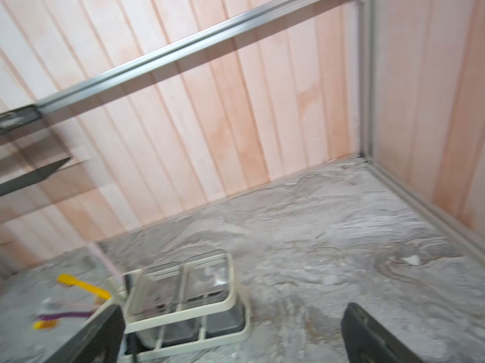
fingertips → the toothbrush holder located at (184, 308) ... 0.271 m
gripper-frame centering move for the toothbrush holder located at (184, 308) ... 0.074 m left, 0.205 m down
